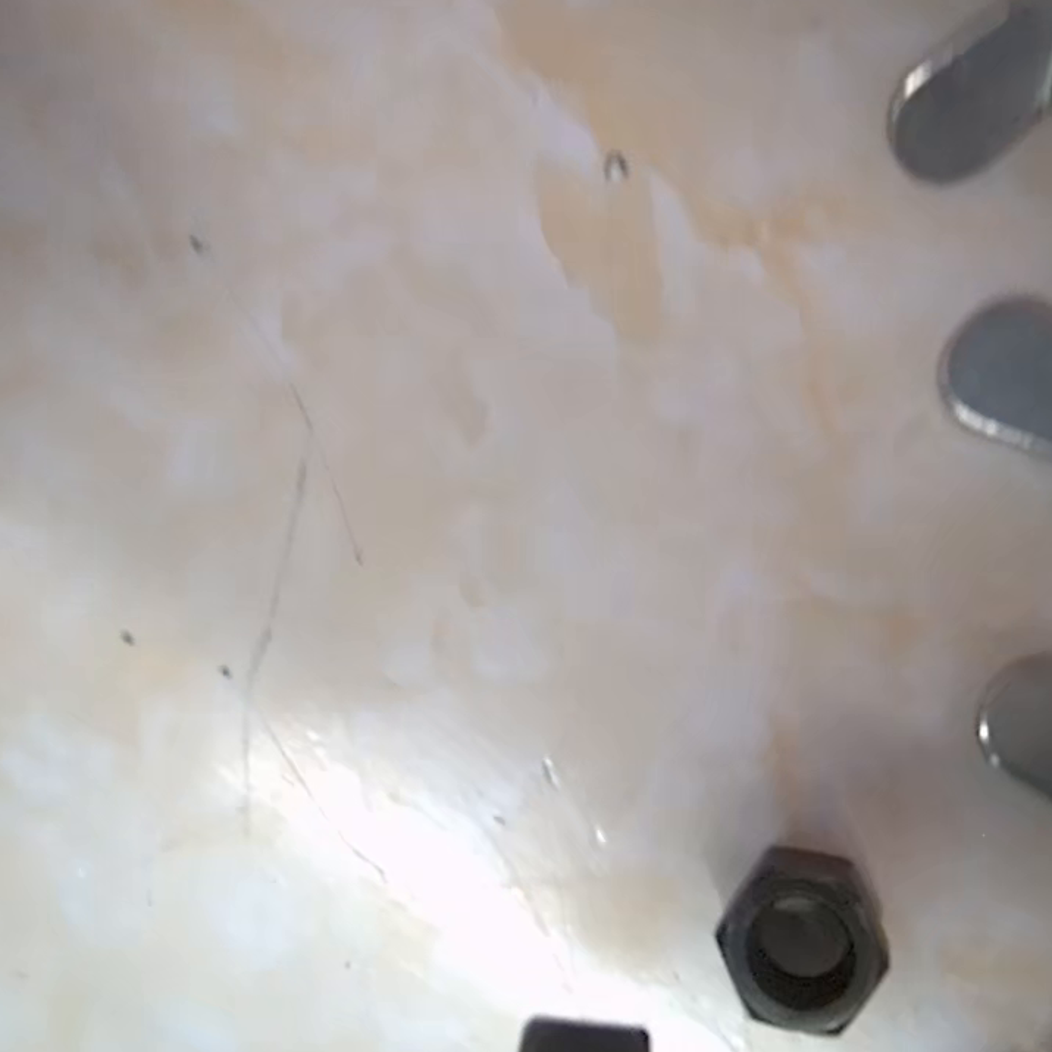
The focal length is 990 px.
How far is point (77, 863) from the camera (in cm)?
16.2
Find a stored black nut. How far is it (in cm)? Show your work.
Position in the image: (802, 938)
Edge pixels: (750, 1014), (857, 870)
Apparent size = √((857 − 750)² + (1014 − 870)²) = 179 px
True size ≈ 2.4 cm
Distance = focal length × true size / apparent size = 990 × 2.4 / 179 = 13.3 cm
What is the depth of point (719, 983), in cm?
14.6
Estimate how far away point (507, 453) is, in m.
0.146
